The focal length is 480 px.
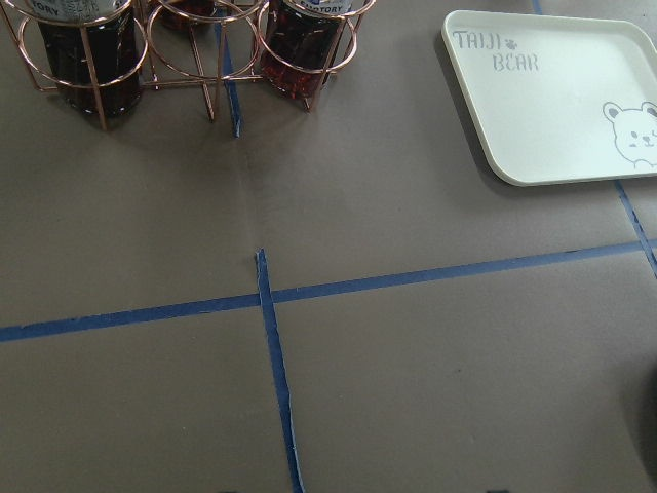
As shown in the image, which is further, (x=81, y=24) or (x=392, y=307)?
(x=392, y=307)

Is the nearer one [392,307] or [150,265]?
[150,265]

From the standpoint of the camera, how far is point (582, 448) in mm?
391

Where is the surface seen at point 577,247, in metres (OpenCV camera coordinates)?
(0.243, -0.002, 0.467)

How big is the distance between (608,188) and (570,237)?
89 millimetres

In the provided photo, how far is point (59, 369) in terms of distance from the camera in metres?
0.316

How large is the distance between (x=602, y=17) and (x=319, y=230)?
0.508 meters

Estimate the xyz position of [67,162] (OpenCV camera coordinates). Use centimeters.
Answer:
(-20.2, -6.7, 36.9)

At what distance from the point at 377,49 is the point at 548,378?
0.356 metres

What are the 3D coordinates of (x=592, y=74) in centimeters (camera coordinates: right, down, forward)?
(31.2, -20.7, 56.3)

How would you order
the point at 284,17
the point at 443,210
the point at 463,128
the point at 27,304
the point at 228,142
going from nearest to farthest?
1. the point at 27,304
2. the point at 284,17
3. the point at 228,142
4. the point at 443,210
5. the point at 463,128

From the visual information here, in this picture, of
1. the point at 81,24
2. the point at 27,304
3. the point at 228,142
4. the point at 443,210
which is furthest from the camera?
the point at 443,210

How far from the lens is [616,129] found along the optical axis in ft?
1.768

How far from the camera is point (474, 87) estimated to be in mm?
507

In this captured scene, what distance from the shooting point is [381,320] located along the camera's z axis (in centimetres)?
38.7

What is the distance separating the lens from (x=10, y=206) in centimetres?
34.6

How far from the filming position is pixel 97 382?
319 mm

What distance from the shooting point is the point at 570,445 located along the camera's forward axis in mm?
389

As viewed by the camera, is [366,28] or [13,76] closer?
[13,76]

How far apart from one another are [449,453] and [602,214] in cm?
29.9

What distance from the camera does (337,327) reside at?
0.375 metres

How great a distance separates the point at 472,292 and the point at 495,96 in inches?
8.96

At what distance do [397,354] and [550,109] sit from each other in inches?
13.22
